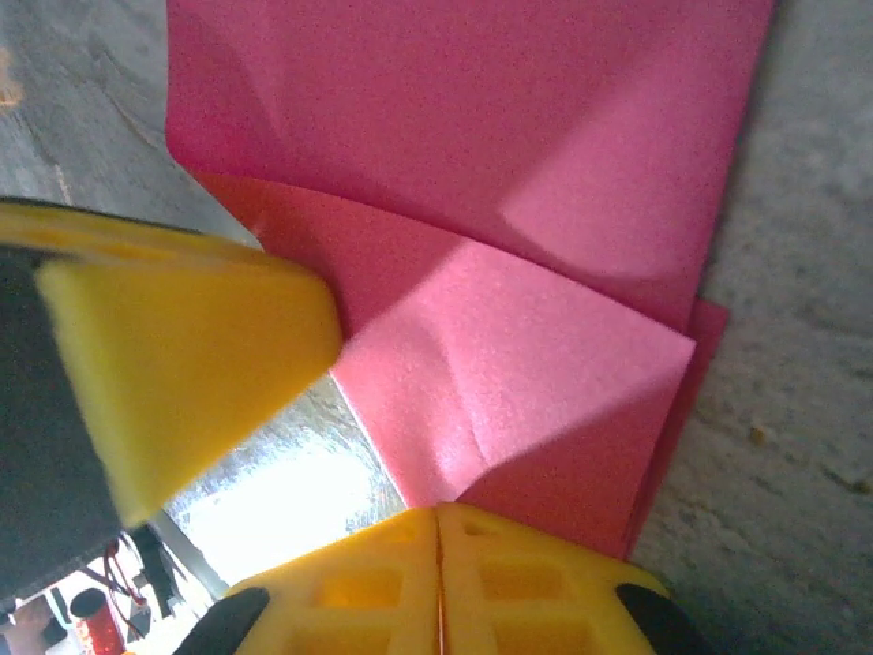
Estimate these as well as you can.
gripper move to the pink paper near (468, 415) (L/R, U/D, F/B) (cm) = right: 0.3 / up: 2.7 / back: 0.4
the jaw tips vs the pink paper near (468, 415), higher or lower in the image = lower
